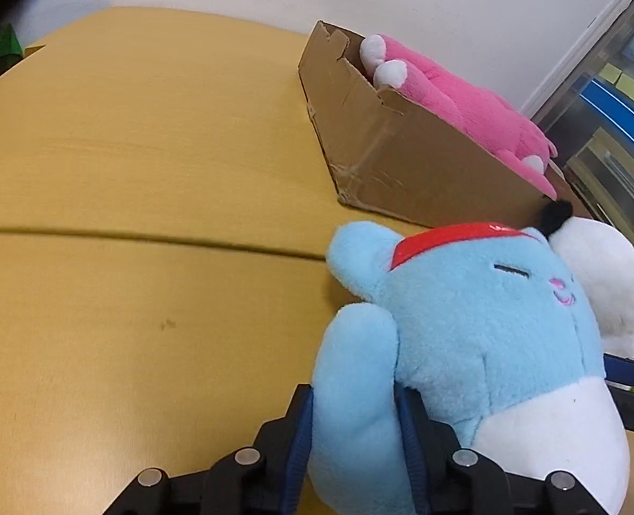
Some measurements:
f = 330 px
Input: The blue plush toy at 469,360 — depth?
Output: 3.6 in
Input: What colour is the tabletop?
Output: Yellowish tan
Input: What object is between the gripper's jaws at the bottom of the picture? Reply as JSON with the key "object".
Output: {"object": "plush toy"}
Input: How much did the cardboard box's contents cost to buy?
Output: I can't tell what they cost from the photo.
